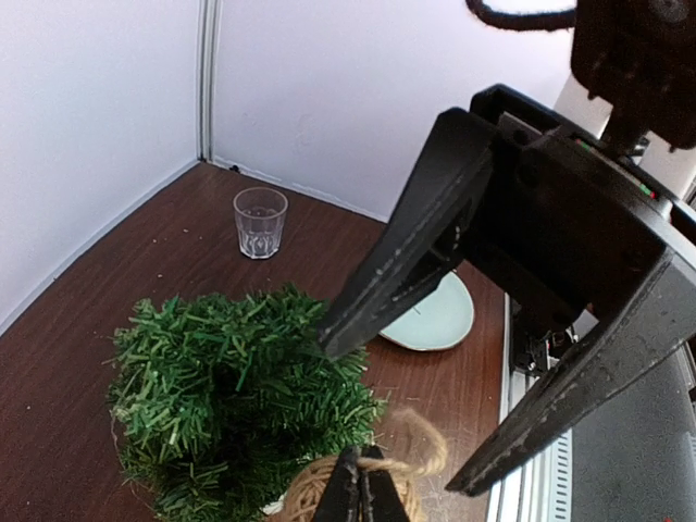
- Find the real distance, not the image one, between the surface at (138, 39) and the surface at (657, 228). No need to be exact.
- approximately 0.71 m
- Less than 0.2 m from the camera: is that where the surface at (410, 387) is? (yes/no)
- no
- Report the depth difference of the surface at (138, 39) with respect to the surface at (445, 138). No need to be exact.
- approximately 0.36 m
- Need the closer of the surface at (209, 198) and the surface at (657, 228) to the camera.
- the surface at (657, 228)
- Taking depth into account, what's the distance between the surface at (445, 138) and the surface at (410, 387)? No need to be exact.
- approximately 0.42 m
- Where along the depth axis is the surface at (625, 247), counting from the camera? No need to be exact.
- approximately 0.09 m
- So how far away from us is the surface at (227, 449) in this picture? No need to be exact.
- approximately 0.18 m
